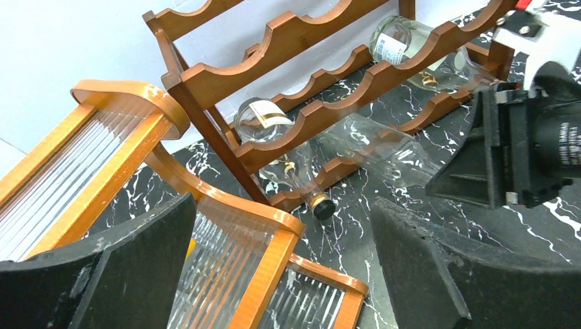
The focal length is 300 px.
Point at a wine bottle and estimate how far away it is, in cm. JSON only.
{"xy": [384, 150], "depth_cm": 38.5}
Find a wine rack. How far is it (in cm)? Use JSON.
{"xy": [199, 85], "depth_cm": 26.4}
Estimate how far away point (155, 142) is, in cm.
16.9
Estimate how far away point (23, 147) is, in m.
0.569
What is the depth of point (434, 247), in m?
0.086
